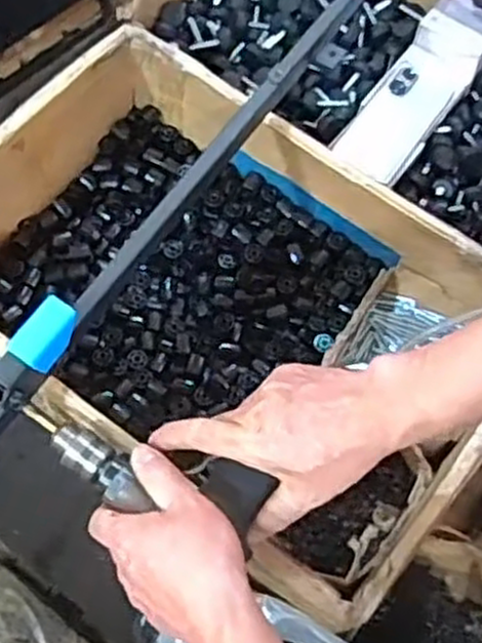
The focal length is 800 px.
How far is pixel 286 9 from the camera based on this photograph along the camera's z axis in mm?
952

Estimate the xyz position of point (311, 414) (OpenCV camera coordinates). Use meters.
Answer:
(0.049, 0.065, 0.562)

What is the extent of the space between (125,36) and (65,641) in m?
0.56

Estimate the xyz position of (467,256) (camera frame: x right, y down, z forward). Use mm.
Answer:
(204, -58, 725)

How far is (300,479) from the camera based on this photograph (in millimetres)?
570

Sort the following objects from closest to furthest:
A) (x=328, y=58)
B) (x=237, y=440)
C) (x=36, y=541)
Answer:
(x=237, y=440)
(x=328, y=58)
(x=36, y=541)

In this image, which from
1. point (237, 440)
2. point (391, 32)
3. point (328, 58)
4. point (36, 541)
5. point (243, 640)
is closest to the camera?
point (243, 640)

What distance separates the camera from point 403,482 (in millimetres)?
766

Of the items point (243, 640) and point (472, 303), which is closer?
point (243, 640)

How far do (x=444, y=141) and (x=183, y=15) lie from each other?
339 mm

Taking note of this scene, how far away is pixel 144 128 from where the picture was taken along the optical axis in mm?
901

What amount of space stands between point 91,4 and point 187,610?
1513mm

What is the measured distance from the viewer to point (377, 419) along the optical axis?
1.811ft

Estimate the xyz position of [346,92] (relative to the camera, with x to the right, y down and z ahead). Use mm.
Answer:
(123, -268, 939)

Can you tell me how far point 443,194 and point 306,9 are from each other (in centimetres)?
28.3

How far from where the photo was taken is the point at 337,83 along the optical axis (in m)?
0.94

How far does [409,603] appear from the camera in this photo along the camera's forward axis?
0.79m

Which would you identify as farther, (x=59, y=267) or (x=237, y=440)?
(x=59, y=267)

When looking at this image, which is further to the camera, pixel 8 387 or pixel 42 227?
pixel 42 227

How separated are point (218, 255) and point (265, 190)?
88 millimetres

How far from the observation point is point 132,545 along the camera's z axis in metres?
0.55

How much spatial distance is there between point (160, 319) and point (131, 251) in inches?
6.25

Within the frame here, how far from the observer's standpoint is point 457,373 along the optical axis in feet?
1.73
